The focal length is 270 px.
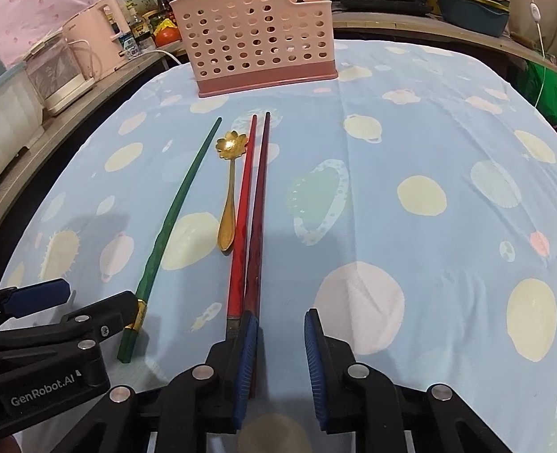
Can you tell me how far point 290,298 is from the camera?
0.138m

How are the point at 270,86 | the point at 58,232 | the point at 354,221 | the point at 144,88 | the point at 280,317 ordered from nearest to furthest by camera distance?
the point at 280,317
the point at 354,221
the point at 58,232
the point at 270,86
the point at 144,88

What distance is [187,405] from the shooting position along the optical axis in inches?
2.28

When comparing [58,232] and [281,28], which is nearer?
[58,232]

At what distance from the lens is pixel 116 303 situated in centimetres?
12.3

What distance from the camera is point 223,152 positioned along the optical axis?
224 mm

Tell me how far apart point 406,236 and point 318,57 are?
10.32 inches

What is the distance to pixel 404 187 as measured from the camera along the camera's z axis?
17.0cm

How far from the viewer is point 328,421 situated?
59 mm

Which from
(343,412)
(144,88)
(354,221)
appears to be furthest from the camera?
(144,88)

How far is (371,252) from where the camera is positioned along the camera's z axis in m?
0.146

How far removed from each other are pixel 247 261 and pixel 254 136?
5.09 inches

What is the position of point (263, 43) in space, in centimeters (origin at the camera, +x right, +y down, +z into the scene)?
(-1.8, -22.0, 27.8)

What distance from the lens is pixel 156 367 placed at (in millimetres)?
125

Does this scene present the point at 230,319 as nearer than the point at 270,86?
Yes

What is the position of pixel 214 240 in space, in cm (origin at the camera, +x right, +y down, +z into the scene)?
(-4.0, 0.9, 17.2)

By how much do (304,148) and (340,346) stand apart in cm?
16.2

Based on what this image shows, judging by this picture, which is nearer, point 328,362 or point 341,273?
point 328,362

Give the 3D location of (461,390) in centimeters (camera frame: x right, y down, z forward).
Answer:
(8.5, 7.4, 9.0)

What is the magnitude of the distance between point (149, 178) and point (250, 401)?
8.18 inches

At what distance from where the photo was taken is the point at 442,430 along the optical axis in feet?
0.147

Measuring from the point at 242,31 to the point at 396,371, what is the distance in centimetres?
35.1
